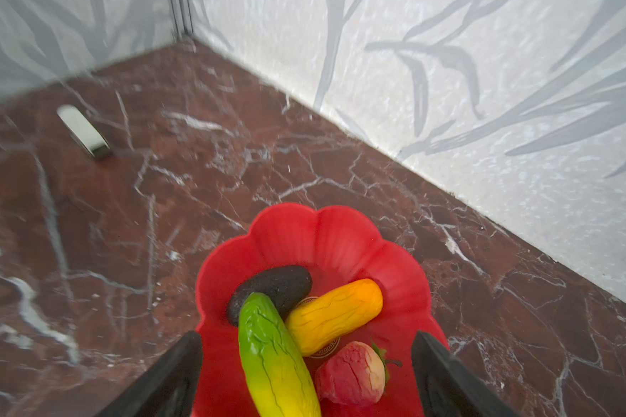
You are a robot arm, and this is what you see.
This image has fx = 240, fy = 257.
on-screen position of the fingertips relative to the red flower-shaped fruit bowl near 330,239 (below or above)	Below.
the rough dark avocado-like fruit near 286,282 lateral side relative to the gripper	Left.
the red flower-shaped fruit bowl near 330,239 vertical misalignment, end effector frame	Move the gripper 4 inches down.
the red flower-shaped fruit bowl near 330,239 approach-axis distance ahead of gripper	8 inches.
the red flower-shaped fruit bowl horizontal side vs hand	Right.
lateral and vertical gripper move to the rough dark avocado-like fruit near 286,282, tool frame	1 inch to the left, 4 inches down.
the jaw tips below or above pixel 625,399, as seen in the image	Above.
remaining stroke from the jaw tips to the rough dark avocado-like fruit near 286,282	5 inches.
